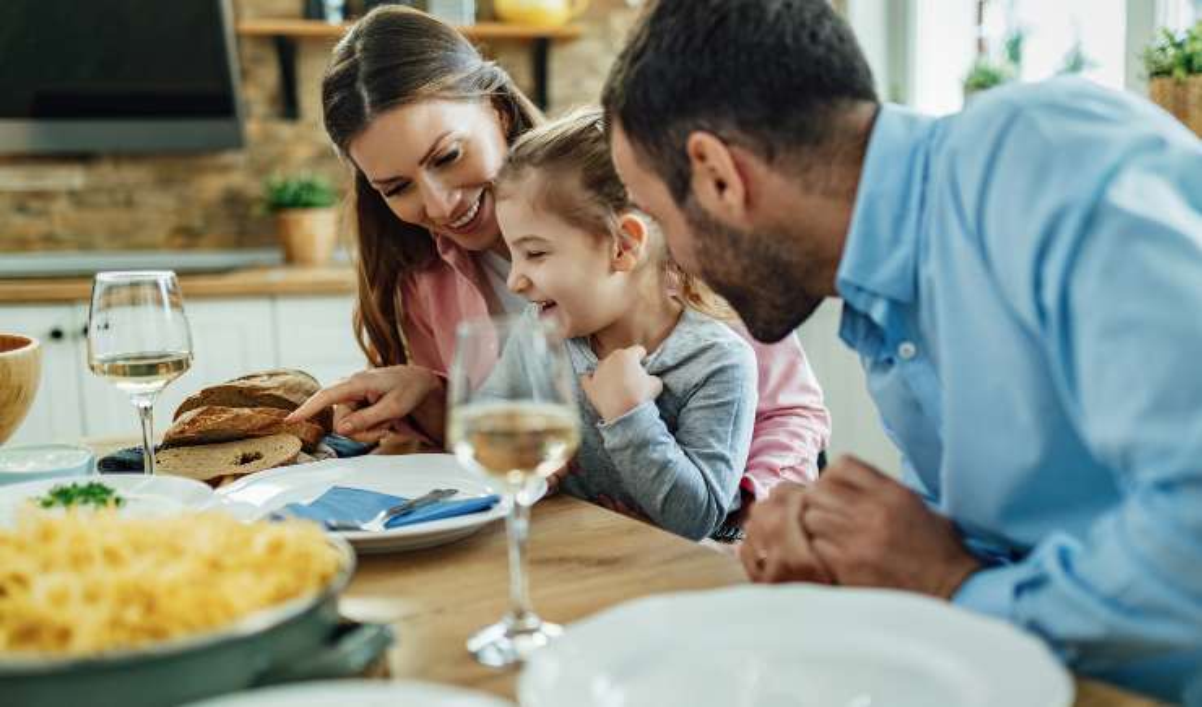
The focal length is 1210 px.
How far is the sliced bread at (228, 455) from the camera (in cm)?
160.2
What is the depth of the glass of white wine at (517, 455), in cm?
89.0
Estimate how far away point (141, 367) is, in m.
1.38
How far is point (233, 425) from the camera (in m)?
1.66
